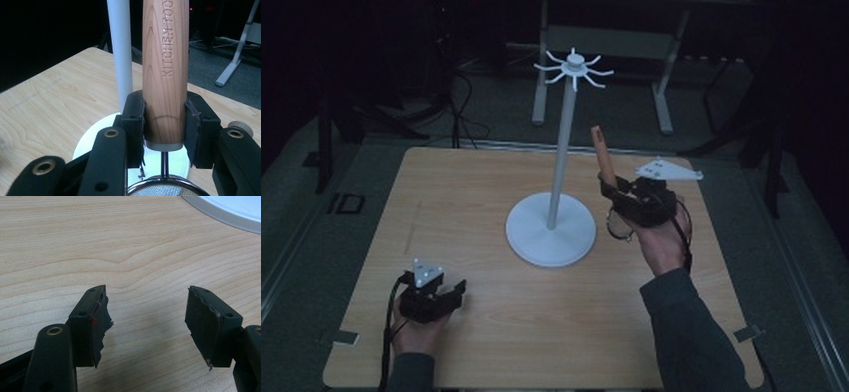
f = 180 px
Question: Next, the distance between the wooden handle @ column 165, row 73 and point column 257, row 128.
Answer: Approx. 14.5 inches.

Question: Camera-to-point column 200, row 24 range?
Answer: Approx. 74.7 inches.

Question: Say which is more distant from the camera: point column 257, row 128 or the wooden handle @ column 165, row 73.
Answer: Point column 257, row 128.

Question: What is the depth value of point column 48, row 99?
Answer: Approx. 18.6 inches.

